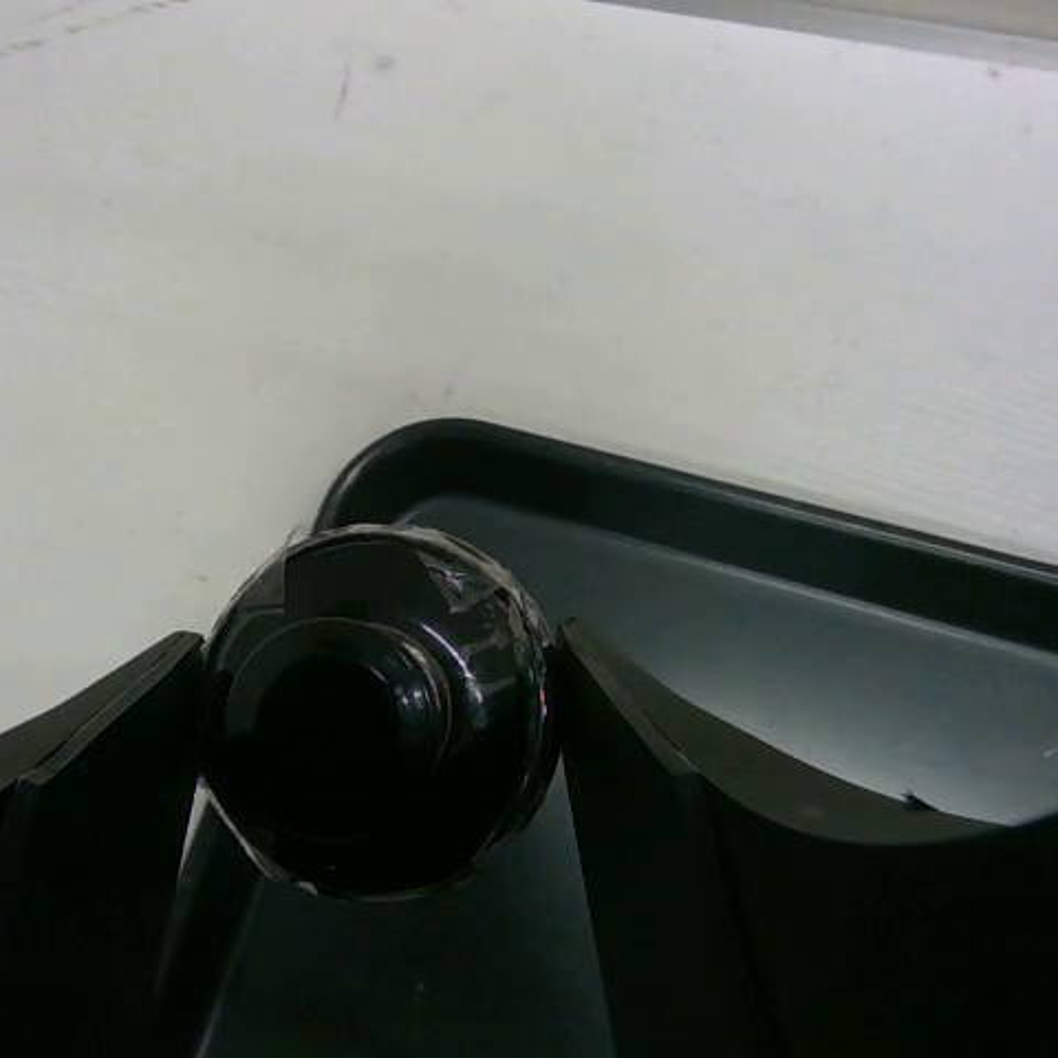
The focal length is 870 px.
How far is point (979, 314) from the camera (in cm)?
26.7
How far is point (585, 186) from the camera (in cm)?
30.3
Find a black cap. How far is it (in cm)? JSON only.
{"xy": [378, 730], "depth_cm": 11.5}
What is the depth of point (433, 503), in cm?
26.8
